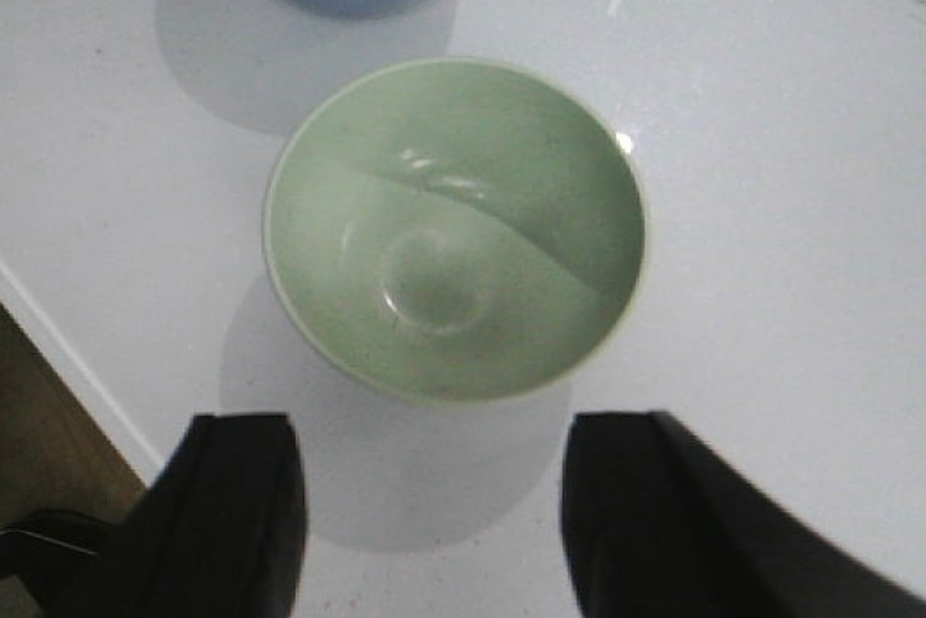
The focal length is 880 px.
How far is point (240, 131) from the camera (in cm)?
38.2
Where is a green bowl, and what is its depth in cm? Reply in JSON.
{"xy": [455, 214], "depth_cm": 36.7}
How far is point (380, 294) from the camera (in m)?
0.355
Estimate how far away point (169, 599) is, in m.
0.079
